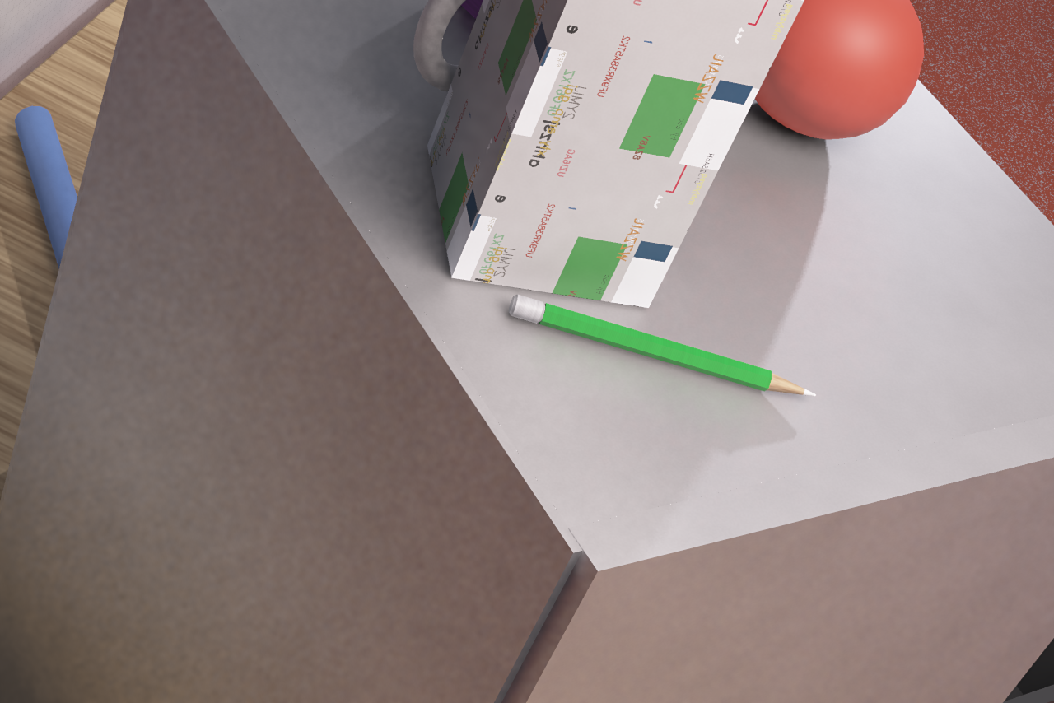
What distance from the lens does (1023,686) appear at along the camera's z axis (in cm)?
116.6

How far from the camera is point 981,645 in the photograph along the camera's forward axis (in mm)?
854

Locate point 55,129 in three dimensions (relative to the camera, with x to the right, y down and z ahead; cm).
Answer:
(-32.1, -15.1, 142.5)

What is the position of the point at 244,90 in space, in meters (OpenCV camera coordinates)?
(-0.102, -0.095, 0.760)

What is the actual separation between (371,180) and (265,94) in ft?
0.175

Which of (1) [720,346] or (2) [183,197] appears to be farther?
(2) [183,197]

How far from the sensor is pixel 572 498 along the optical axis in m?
0.650

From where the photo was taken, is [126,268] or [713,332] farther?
[126,268]

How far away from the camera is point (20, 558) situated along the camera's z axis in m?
1.007

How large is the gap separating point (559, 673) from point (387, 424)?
0.106 meters

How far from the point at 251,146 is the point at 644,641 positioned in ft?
0.762

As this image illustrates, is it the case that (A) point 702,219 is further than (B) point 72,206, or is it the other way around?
(B) point 72,206

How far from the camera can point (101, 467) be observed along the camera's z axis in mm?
914

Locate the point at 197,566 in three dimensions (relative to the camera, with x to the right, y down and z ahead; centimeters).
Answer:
(-13.4, 8.7, 84.9)

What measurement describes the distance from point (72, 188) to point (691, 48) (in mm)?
809

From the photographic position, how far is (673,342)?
2.333 feet

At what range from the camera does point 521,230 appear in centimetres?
69.6

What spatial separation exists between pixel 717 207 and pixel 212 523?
0.235 metres

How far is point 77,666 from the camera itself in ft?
3.175

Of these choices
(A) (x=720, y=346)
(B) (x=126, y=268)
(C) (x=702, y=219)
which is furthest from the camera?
(B) (x=126, y=268)

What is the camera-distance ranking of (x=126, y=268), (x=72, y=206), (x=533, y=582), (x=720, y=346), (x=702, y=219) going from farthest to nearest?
(x=72, y=206) → (x=126, y=268) → (x=702, y=219) → (x=720, y=346) → (x=533, y=582)

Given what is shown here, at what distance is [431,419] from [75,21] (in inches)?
40.17

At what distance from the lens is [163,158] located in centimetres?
82.2
